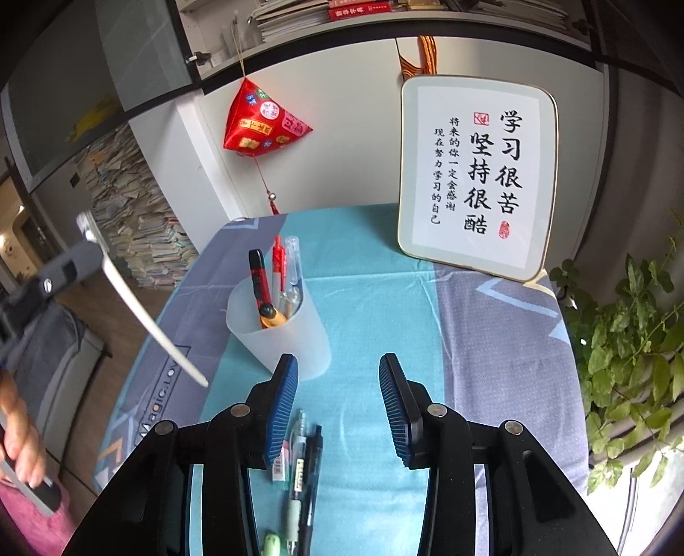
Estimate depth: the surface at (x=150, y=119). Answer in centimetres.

Roughly 48.1 centimetres.

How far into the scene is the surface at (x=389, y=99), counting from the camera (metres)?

0.452 metres from the camera.

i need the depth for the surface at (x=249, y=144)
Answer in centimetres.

Around 46.5 centimetres.

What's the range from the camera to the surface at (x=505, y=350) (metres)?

Somewhere near 0.224 metres.

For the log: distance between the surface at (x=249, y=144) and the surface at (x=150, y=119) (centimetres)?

Best guess: 39.4 centimetres.

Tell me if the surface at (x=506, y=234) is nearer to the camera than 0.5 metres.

Yes

